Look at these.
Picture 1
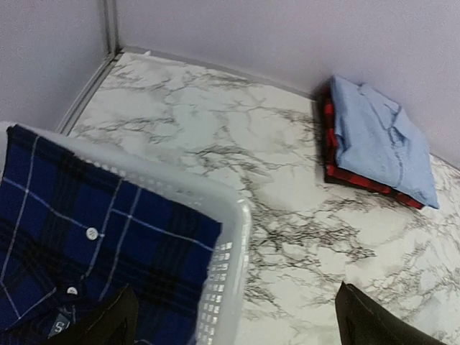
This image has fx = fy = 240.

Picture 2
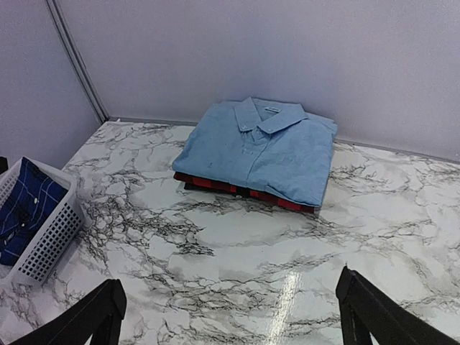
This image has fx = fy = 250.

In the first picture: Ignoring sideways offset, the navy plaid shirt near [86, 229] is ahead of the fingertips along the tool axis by 4.2 inches.
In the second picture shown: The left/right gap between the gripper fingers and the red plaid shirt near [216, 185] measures 0.5 inches to the left.
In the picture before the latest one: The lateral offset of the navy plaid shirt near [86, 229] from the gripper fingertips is 5.9 inches to the left.
